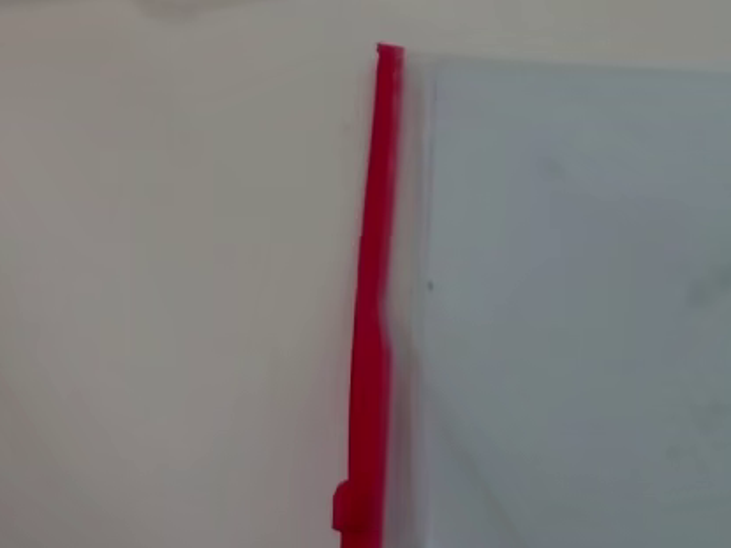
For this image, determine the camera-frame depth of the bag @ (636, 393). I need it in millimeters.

Roughly 278 mm.

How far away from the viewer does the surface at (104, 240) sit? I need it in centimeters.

Roughly 31 cm.

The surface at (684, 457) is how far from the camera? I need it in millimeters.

Roughly 265 mm.

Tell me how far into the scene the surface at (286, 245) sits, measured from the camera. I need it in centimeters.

Roughly 31 cm.

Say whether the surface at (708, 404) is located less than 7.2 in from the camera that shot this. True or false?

False.

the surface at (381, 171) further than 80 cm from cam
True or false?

False.

